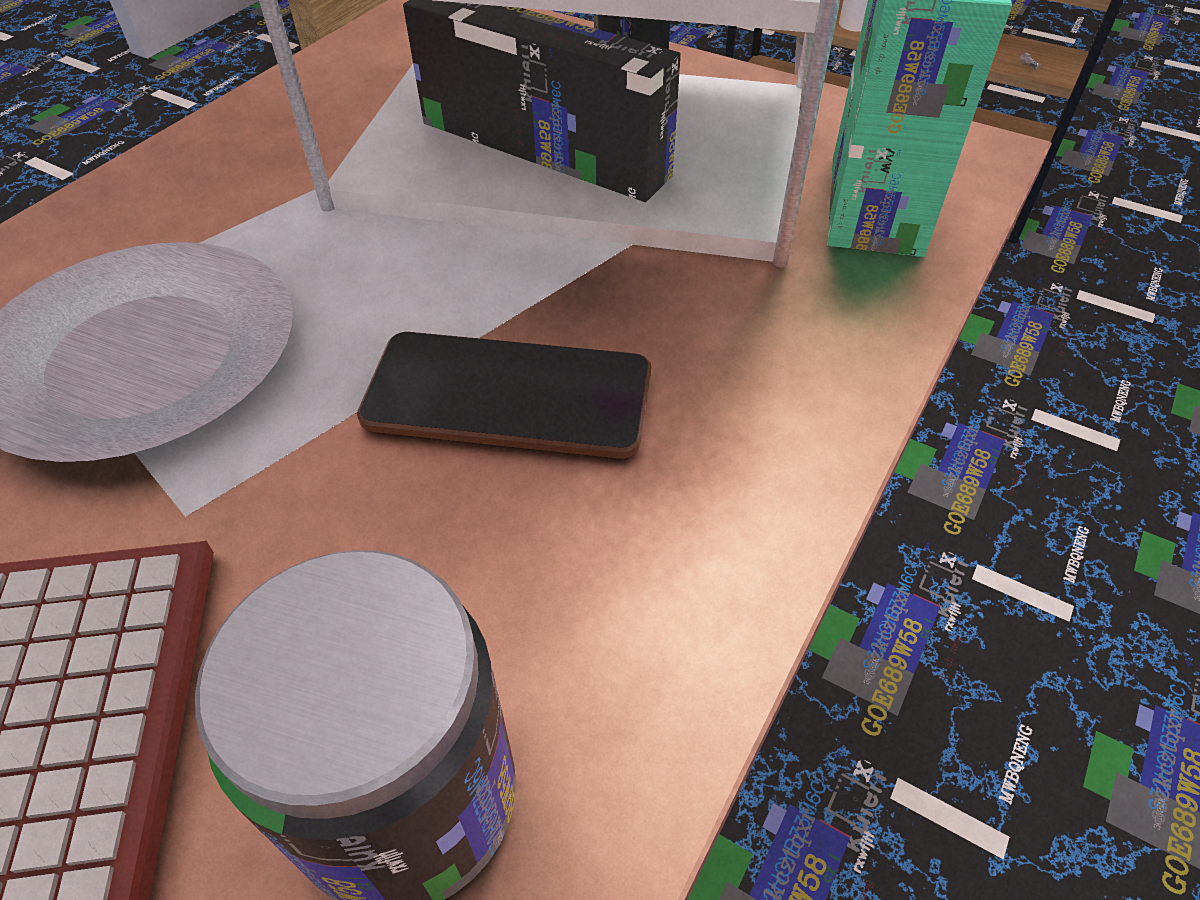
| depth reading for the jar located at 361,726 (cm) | 24 |
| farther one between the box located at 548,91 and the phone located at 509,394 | box |
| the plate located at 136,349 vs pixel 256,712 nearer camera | pixel 256,712 |
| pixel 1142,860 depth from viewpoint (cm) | 99 |
